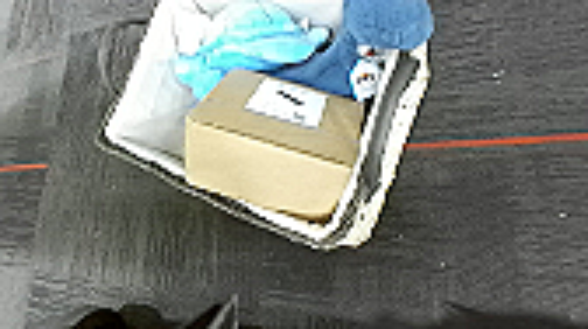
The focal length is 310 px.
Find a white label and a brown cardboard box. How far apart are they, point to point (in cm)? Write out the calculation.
White label: at (281, 99), depth ≈ 34.3 cm
Brown cardboard box: at (274, 162), depth ≈ 28.6 cm
Offset across the image ≈ 7.2 cm
Depth offset = 34.3 - 28.6 = 5.7 cm
Distance = sqrt(offset across the image^2 + depth offset^2) = sqrt(7.2^2 + 5.7^2) = 9.2 cm
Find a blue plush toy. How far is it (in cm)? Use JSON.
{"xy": [386, 26], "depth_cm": 25.6}
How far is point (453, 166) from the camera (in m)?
0.415
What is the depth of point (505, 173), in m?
0.390
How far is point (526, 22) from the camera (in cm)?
41.1
